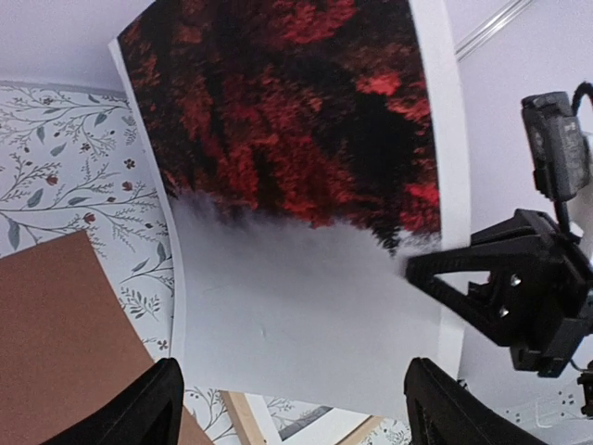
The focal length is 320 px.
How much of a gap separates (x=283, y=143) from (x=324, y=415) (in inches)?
14.97

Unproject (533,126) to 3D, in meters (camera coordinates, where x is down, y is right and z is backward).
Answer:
(-0.047, 0.122, -0.124)

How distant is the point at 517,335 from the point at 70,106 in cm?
57.2

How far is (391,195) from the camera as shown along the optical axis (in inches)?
6.56

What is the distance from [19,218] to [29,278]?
0.245 feet

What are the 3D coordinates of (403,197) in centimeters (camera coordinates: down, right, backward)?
(-1.1, 5.9, -16.4)

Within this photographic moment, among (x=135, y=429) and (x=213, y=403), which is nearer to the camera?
(x=135, y=429)

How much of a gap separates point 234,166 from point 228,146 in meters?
0.016

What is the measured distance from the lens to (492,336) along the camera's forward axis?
149mm

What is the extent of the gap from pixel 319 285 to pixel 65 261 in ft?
0.923

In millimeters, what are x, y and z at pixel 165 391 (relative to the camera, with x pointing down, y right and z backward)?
(52, -38, -79)

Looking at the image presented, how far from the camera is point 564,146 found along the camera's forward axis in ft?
0.351

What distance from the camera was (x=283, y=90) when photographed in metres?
0.177

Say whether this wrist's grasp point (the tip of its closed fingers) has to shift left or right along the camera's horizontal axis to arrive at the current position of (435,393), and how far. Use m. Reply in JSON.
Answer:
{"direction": "right", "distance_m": 0.038}

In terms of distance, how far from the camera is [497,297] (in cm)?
15.1

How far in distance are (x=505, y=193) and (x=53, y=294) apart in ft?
2.713

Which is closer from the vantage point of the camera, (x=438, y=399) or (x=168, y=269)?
(x=438, y=399)

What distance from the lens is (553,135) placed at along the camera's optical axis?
109 mm

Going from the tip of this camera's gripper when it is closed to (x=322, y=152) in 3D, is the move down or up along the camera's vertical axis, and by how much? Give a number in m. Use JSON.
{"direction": "up", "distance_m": 0.089}

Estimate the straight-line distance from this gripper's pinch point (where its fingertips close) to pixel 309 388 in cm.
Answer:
19.0

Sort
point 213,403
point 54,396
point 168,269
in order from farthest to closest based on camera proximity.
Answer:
point 168,269 → point 213,403 → point 54,396

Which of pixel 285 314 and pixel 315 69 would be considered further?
pixel 285 314

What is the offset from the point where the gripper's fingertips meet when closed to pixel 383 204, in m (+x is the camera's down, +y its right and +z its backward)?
(-0.059, 0.050, -0.078)

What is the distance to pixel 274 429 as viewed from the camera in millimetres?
324

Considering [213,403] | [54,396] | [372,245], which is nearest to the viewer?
[372,245]

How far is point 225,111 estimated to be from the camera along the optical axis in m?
0.209

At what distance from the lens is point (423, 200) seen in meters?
0.158
